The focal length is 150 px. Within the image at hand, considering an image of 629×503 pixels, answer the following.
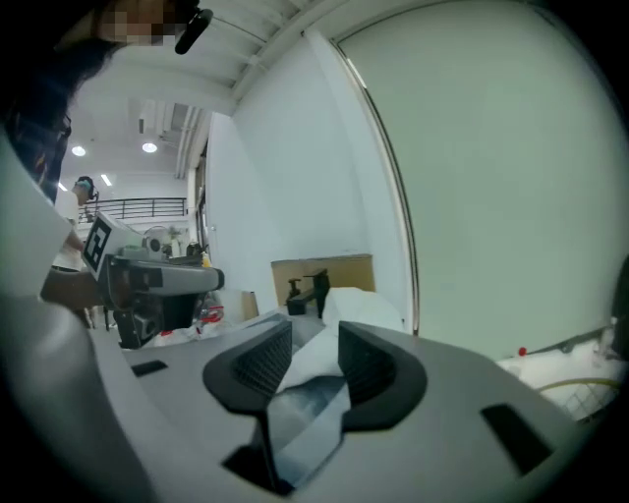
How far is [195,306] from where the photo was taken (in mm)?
146

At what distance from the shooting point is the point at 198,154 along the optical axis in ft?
11.811

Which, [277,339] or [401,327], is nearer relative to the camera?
[277,339]

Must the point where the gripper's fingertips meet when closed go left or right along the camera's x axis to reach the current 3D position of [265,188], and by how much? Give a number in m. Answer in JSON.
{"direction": "left", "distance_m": 0.295}

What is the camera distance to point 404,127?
459 millimetres

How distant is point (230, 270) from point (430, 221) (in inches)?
66.47

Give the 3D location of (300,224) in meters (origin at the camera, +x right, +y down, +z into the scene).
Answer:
(-0.068, -0.115, 0.694)

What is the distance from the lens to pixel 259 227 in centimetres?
94.3

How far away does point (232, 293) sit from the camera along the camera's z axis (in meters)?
1.151

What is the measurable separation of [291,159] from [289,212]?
0.913 feet

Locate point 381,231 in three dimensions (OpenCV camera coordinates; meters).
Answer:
(0.207, -0.054, 0.433)

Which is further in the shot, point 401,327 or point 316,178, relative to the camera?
point 316,178

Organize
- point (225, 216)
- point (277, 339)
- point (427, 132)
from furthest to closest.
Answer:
point (225, 216), point (427, 132), point (277, 339)

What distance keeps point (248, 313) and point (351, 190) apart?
1.217m

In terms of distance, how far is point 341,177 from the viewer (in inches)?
20.74

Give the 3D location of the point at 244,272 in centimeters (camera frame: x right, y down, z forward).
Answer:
(-60.5, 20.6, 119.6)

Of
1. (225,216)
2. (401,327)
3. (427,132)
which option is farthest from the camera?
(225,216)

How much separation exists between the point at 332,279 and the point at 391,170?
47.0cm

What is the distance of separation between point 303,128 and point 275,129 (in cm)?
26.6

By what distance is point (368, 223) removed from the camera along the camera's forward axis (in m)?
0.458

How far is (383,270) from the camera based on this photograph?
439mm

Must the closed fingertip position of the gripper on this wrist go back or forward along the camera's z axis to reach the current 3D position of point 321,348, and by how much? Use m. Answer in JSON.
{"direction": "forward", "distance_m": 0.235}

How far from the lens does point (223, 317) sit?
0.872 meters

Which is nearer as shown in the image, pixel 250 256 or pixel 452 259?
pixel 452 259

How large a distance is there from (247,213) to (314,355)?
103.6cm

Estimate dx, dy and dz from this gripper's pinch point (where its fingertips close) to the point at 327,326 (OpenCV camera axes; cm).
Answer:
(4.3, 16.2, 27.4)

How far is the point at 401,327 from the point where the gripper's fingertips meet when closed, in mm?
306
